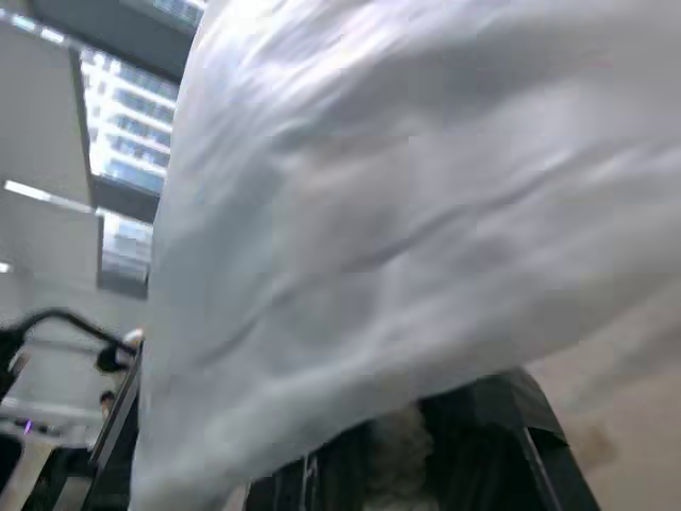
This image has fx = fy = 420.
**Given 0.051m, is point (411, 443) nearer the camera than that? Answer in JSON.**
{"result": false}

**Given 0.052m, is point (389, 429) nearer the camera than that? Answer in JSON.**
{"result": false}

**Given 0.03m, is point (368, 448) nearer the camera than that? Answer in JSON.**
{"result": false}

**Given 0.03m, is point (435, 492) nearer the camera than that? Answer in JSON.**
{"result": false}

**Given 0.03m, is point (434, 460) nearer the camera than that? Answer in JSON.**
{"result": false}

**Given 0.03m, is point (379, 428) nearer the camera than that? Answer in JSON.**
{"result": false}

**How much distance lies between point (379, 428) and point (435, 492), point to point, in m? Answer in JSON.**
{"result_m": 0.013}

